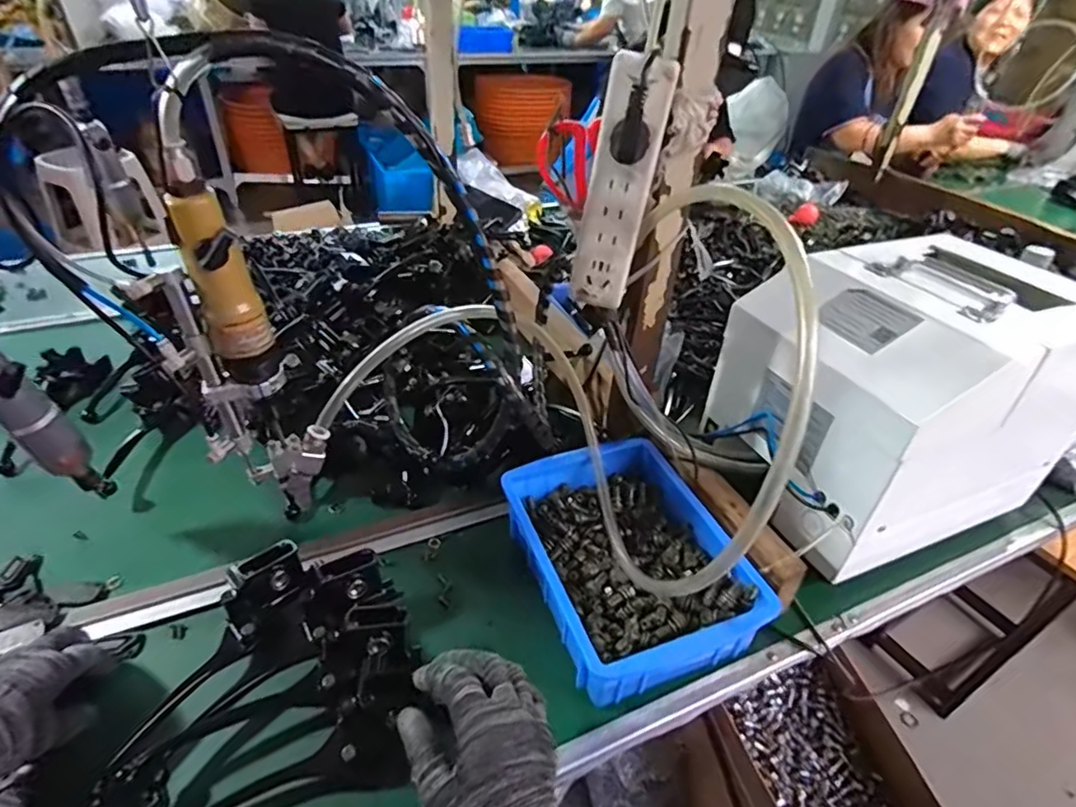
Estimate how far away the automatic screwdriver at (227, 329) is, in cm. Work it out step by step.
Opposite edges: (164, 196), (312, 489)
Physical size across the view ≈ 25.2 cm
Size in pixels = √((312 − 164)² + (489 − 196)²) = 328 px
Focal length ≈ 580 px
Distance = focal length × physical size / size in pixels = 580 × 25.2 / 328 = 44.6 cm
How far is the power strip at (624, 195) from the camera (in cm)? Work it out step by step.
Opposite edges: (645, 51), (593, 306)
Physical size across the view ≈ 21.4 cm
Size in pixels = √((645 − 593)² + (306 − 51)²) = 260 px
Distance = focal length × physical size / size in pixels = 580 × 21.4 / 260 = 47.7 cm
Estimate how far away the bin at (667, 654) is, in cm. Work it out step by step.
Opposite edges: (579, 448), (676, 679)
Physical size across the view ≈ 24.6 cm
Size in pixels = √((676 − 579)² + (679 − 448)²) = 251 px
Distance = focal length × physical size / size in pixels = 580 × 24.6 / 251 = 56.8 cm
